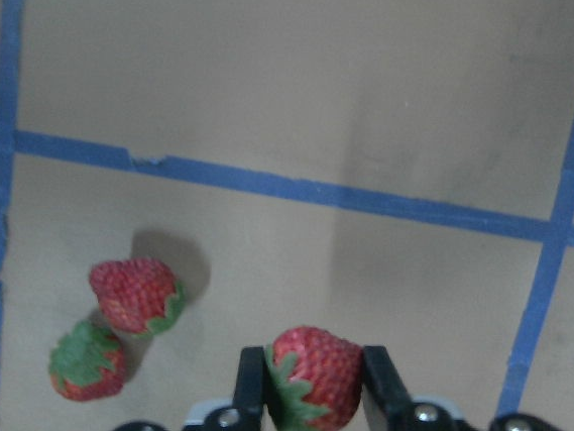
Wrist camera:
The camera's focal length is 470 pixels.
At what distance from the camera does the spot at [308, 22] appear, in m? approximately 0.189 m
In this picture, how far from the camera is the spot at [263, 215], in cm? approximately 20.4 cm
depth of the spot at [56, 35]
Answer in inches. approximately 7.5 in
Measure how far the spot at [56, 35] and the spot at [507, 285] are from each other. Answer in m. approximately 0.220 m
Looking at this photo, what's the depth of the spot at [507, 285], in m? approximately 0.209 m
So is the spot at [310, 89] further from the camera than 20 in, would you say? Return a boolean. false
